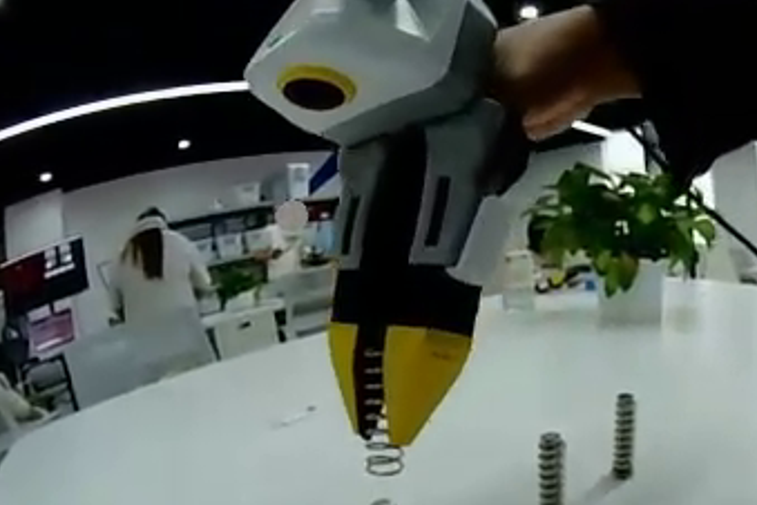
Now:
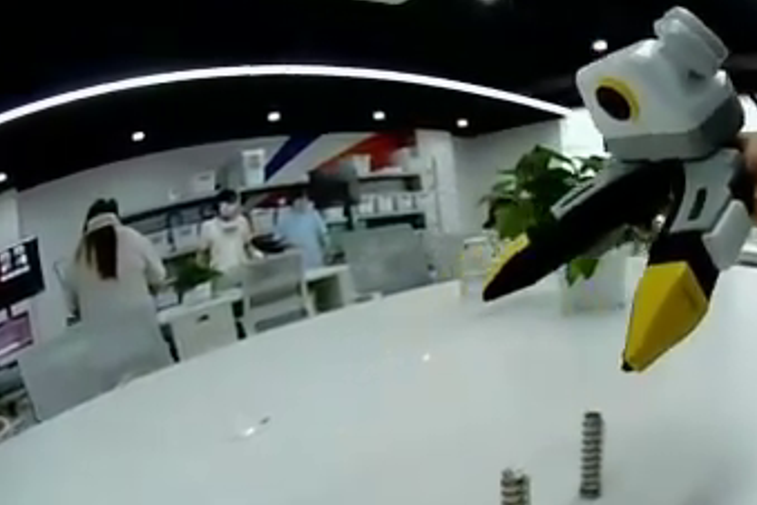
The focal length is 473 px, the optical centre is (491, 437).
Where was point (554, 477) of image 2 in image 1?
[588, 463]
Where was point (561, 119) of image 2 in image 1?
[603, 140]
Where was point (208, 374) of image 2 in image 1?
[254, 370]
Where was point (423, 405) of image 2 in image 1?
[465, 399]
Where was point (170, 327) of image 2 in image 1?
[213, 331]
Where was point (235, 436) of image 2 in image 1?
[282, 422]
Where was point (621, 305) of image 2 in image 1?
[659, 318]
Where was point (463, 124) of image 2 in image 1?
hidden
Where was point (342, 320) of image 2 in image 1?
hidden
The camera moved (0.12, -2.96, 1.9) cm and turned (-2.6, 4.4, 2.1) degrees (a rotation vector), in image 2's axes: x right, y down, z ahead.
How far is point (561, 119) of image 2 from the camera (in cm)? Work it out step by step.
Match in image 1: (603, 140)
Lens distortion: too large to triangulate
Depth ≈ 517.0 cm
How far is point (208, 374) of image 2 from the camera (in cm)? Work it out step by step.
Match in image 1: (254, 370)
Lens distortion: too large to triangulate
Depth ≈ 74.5 cm
